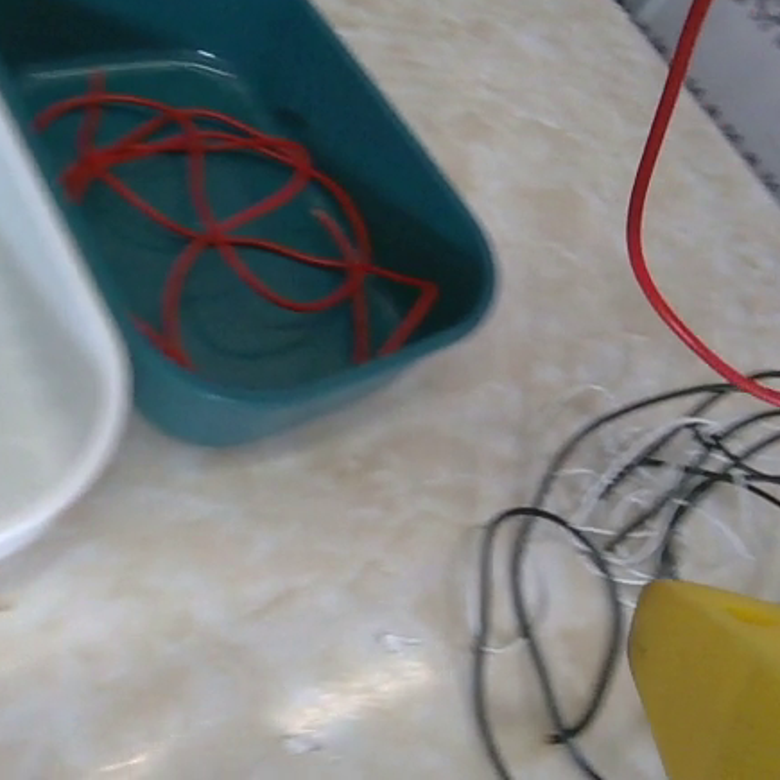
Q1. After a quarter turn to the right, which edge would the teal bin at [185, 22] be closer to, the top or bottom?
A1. top

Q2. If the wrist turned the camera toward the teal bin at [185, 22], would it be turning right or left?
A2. left

